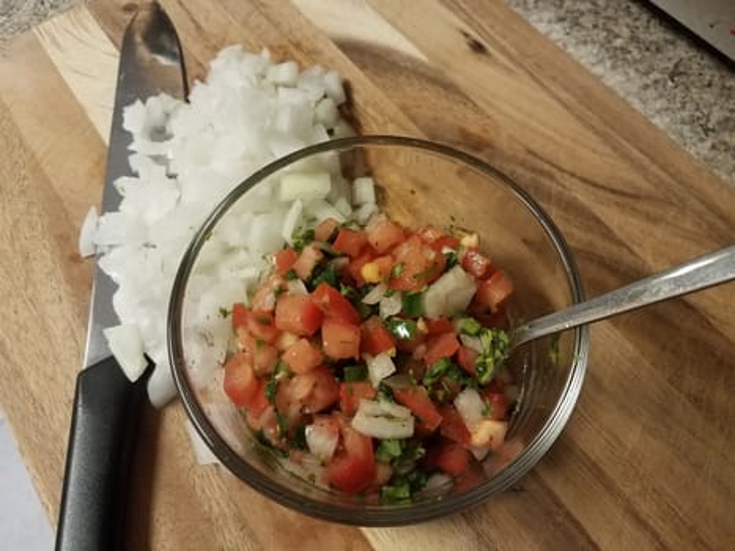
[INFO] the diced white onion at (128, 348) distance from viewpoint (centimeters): 44.8
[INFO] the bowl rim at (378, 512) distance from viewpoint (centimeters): 40.2
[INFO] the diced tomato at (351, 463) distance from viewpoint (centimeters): 40.4
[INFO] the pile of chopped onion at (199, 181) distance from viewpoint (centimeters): 48.0
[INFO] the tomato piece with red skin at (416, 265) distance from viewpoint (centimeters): 42.6
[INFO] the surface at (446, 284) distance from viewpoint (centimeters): 42.0
